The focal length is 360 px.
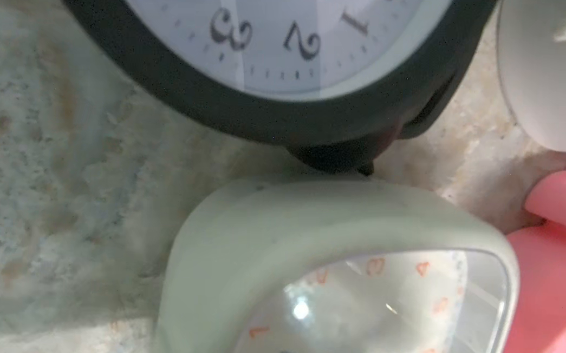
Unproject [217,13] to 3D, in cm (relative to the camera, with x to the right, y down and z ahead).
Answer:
(-1.2, -2.8, 6.7)

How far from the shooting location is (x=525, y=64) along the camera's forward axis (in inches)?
4.57

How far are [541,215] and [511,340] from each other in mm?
48

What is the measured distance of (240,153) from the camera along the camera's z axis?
106 millimetres

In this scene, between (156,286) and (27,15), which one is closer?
(27,15)

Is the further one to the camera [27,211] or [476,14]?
[27,211]

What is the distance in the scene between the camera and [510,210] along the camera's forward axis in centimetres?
14.0

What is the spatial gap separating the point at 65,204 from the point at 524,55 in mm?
143

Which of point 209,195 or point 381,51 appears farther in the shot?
point 209,195

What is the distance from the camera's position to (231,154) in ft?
0.347

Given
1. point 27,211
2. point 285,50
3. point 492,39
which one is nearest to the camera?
point 285,50

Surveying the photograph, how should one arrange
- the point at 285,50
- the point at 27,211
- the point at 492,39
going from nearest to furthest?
the point at 285,50, the point at 27,211, the point at 492,39

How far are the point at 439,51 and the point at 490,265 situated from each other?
0.190 feet

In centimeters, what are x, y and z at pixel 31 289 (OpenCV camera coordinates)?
(-6.8, 2.9, 10.0)

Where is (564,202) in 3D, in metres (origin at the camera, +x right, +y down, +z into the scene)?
(0.104, 0.009, 0.132)

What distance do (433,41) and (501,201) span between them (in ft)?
0.300

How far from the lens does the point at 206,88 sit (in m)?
0.065

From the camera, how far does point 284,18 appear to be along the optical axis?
0.071m

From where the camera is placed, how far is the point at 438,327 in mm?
105

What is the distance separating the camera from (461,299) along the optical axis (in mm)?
105

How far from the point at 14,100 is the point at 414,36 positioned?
0.092m

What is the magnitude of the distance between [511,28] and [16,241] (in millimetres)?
157

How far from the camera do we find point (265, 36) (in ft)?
0.231
